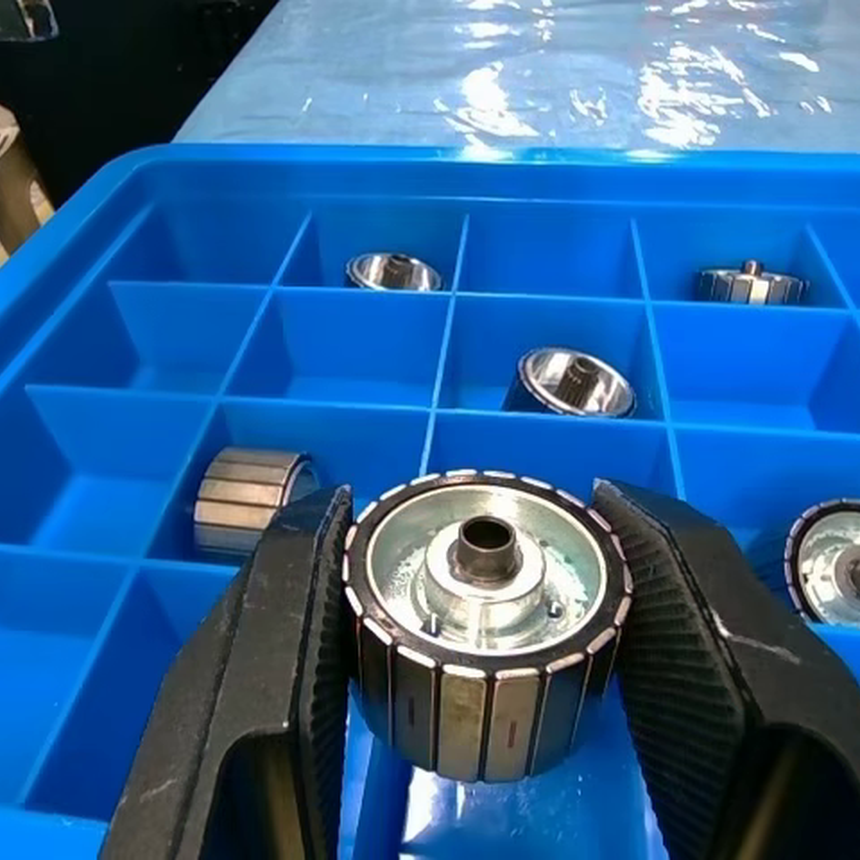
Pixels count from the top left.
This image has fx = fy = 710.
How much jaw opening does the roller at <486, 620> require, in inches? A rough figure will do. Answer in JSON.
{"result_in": 1}

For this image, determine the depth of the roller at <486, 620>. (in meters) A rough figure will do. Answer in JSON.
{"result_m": 0.07}

